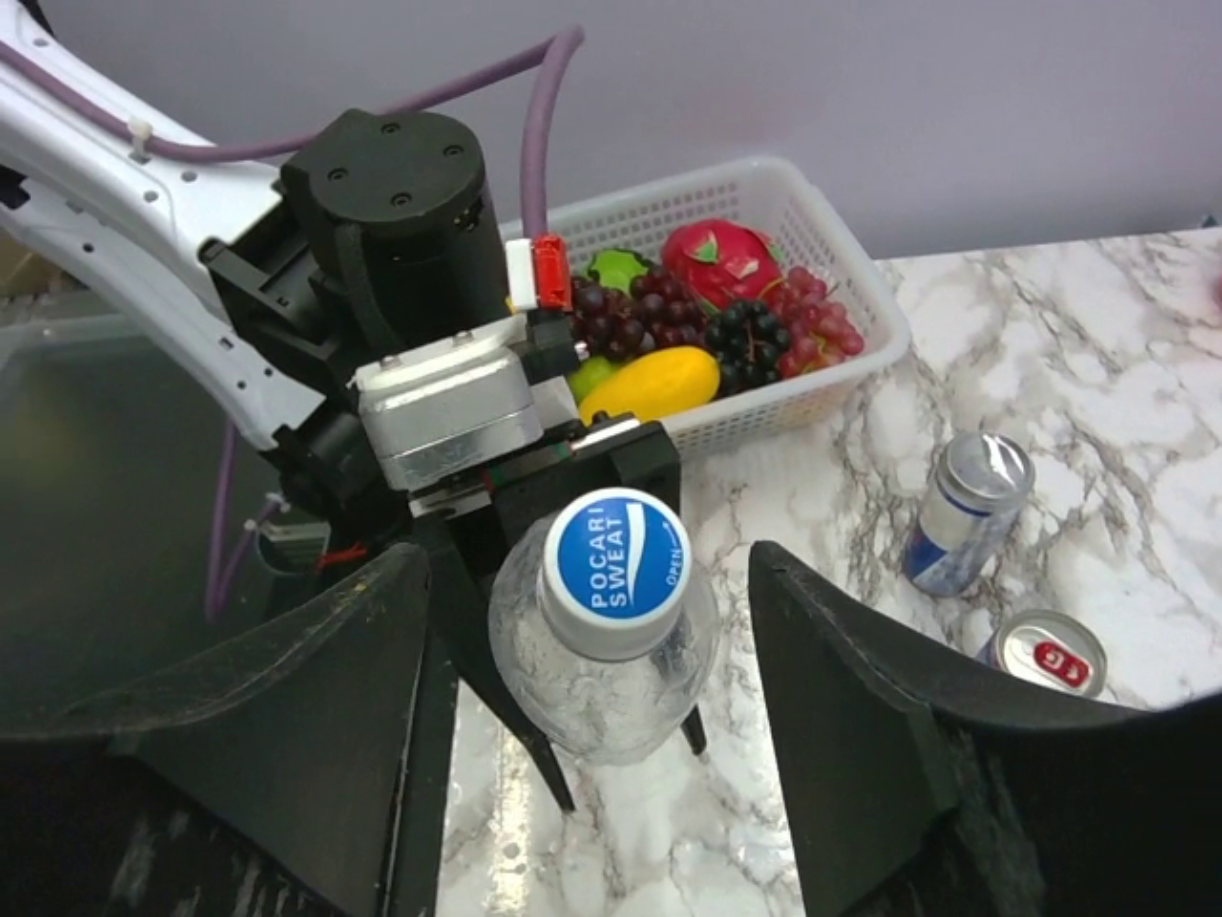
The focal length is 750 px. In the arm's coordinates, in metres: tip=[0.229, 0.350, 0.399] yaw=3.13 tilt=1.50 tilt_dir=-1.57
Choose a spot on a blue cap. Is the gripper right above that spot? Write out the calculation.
Blue cap: pixel (615, 549)
Where the gripper would land: (585, 561)
Gap right in the image ≈ 0.007 m
Gap up in the image ≈ -0.002 m
Image right, in the arm's axes = (cos(yaw), sin(yaw)) = (cos(3.13), sin(3.13)) = (-1.000, 0.012)
Image up, in the arm's axes = (-sin(yaw), cos(yaw)) = (-0.012, -1.000)
Move = gap right · image right + gap up · image up = 0.007 · (-1.000, 0.012) + (-0.002) · (-0.012, -1.000) = (-0.007, 0.002) m
New position = tip + move = (0.229, 0.350) + (-0.007, 0.002) = (0.222, 0.352) m
Distance to move = √((-0.007)² + 0.002²) = 0.007 m
Lined up (within 0.02 m)? 0.007 < 0.02, so yes
